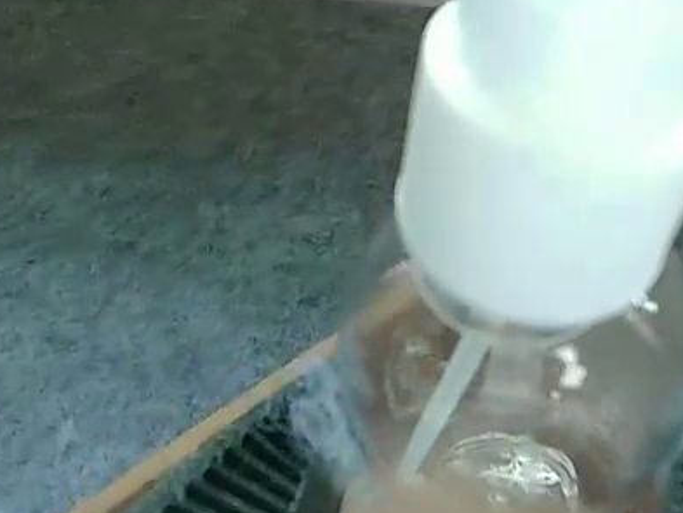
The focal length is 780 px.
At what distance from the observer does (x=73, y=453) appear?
0.789ft

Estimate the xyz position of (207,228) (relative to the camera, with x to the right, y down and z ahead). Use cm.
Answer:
(-4.8, -1.0, 28.4)

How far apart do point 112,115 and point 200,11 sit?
7.0 centimetres

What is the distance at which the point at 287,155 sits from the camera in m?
0.300

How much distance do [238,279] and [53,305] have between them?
63mm

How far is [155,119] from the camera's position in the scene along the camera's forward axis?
1.054ft

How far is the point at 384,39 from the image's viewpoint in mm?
331

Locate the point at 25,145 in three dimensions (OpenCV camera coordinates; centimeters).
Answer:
(-12.5, -4.4, 32.1)

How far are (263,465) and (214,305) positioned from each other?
0.161 m

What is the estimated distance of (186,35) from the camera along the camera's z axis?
35.0 centimetres

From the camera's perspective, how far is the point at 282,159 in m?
0.299

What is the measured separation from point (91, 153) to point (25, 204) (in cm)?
3.1

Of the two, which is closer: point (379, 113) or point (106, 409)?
point (106, 409)

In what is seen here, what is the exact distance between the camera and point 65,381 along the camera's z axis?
10.03 inches

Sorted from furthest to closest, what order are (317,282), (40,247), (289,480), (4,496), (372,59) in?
(372,59) → (40,247) → (317,282) → (4,496) → (289,480)

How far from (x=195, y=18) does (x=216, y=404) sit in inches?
7.52

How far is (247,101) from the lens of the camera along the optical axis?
32.0 centimetres

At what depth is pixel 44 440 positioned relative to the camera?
0.244 metres

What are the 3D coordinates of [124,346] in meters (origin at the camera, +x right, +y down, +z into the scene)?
(-0.070, 0.029, 0.260)

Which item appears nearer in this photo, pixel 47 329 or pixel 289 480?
pixel 289 480

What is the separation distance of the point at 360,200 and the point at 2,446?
139 millimetres

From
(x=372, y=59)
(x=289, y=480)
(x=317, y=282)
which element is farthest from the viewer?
(x=372, y=59)
